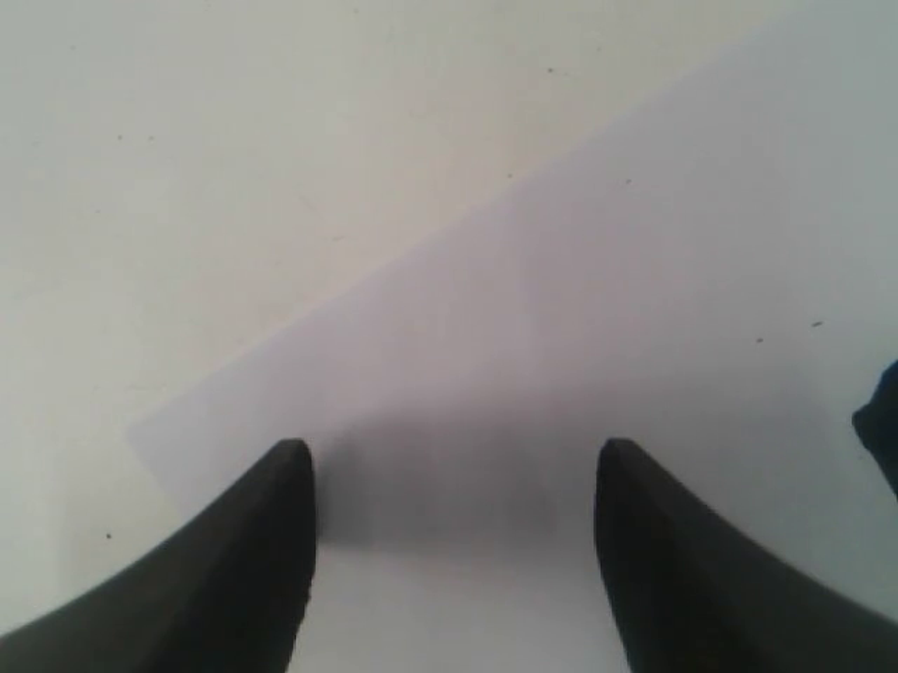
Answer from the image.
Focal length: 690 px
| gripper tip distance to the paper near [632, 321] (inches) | 1.9 |
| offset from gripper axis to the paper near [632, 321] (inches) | 1.4 to the right, then 0.8 up |
